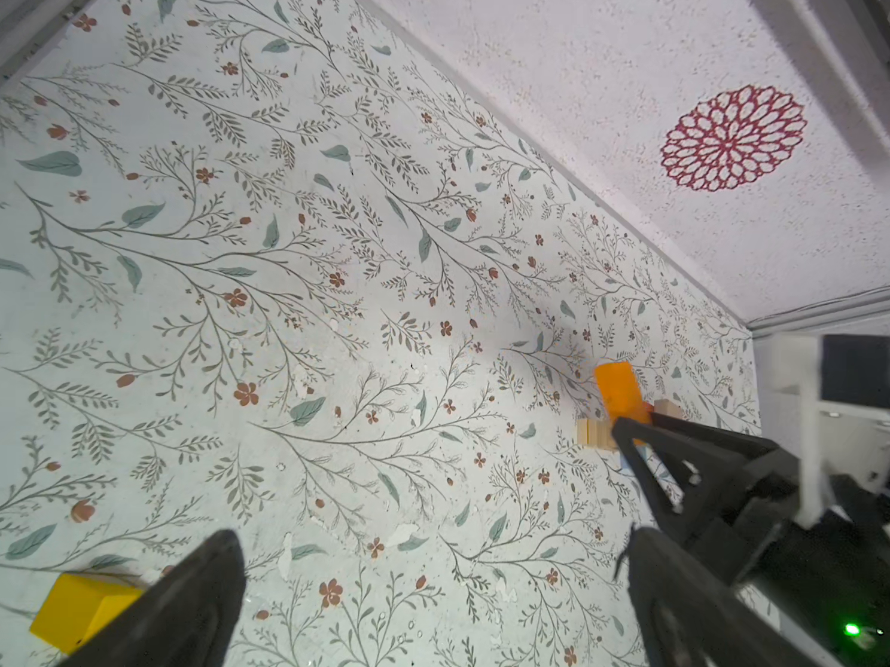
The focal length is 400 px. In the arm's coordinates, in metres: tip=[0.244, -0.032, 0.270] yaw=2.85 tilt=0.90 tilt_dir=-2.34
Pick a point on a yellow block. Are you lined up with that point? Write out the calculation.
Yellow block: at (86, 603)
Spot straight below the gripper: (264, 486)
Gap right in the image ≈ -0.094 m
Gap up in the image ≈ -0.055 m
Image right, in the arm's axes = (cos(yaw), sin(yaw)) = (cos(2.85), sin(2.85)) = (-0.958, 0.287)
Image up, in the arm's axes = (-sin(yaw), cos(yaw)) = (-0.287, -0.958)
Move = gap right × image right + gap up × image up = -0.094 × (-0.958, 0.287) + (-0.055) × (-0.287, -0.958) = (0.106, 0.026) m
Goal = tip + move = (0.244, -0.032) + (0.106, 0.026) = (0.350, -0.006) m
Distance to move = √(0.106² + 0.026²) = 0.109 m
Lined up (within 0.02 m)? 0.109 ≥ 0.02, so no
